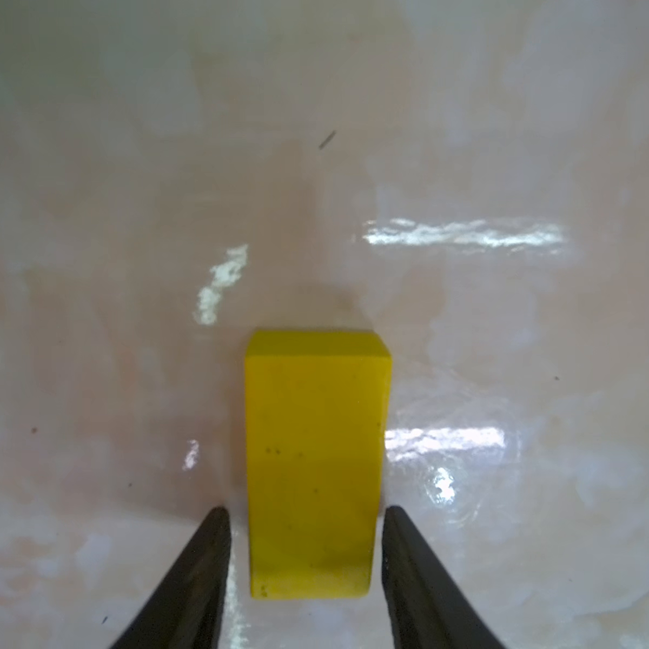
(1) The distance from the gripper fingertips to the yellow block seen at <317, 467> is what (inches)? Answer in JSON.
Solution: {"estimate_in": 1.1}
